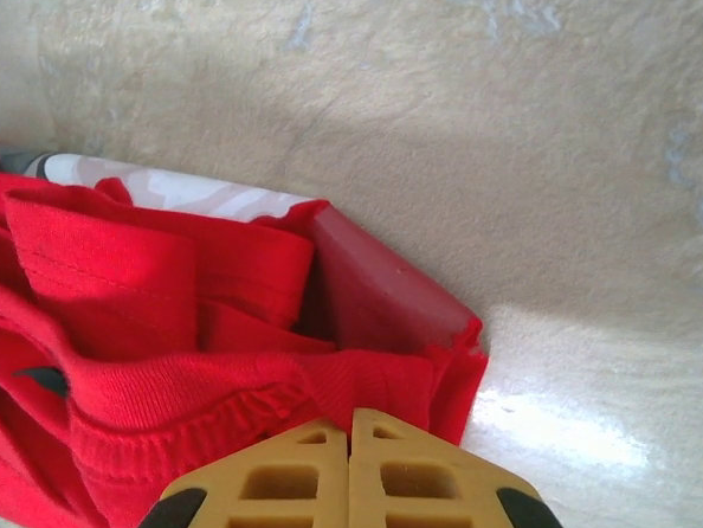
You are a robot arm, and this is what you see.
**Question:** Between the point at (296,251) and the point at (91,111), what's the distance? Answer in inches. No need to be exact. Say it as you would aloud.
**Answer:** four inches

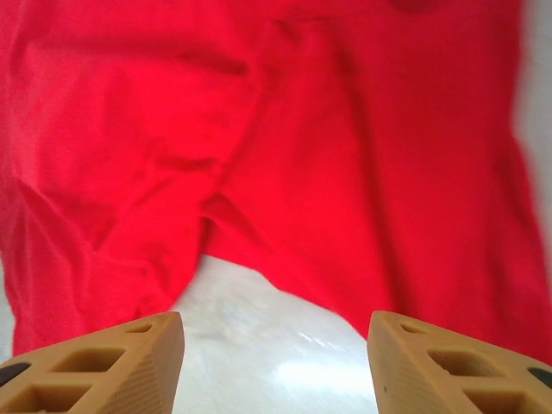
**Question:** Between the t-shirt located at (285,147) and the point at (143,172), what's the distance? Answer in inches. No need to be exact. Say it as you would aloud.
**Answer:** five inches

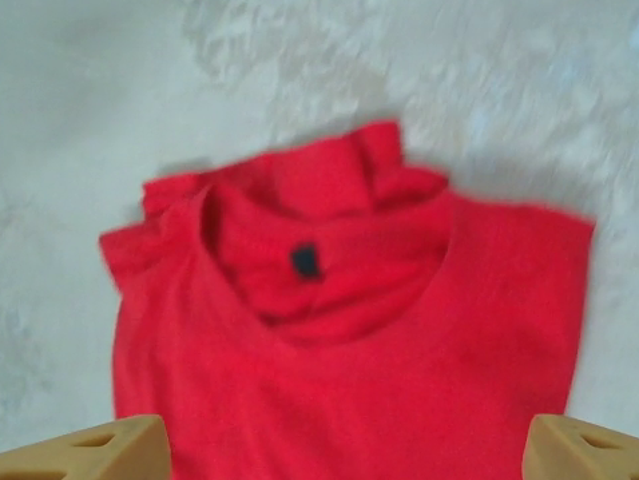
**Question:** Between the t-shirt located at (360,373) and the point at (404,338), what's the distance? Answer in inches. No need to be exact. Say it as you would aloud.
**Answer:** one inch

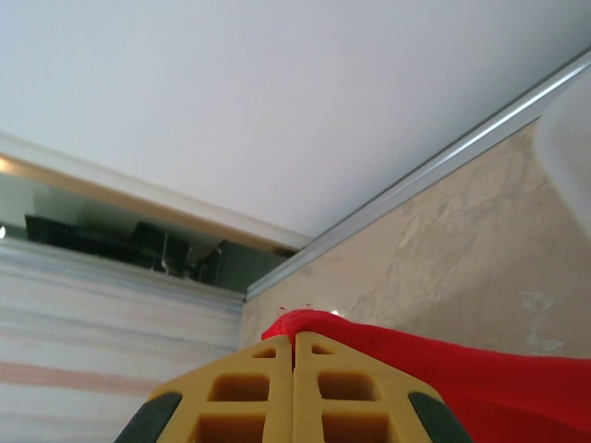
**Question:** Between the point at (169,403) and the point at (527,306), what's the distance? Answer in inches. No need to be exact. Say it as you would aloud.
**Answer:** fifteen inches

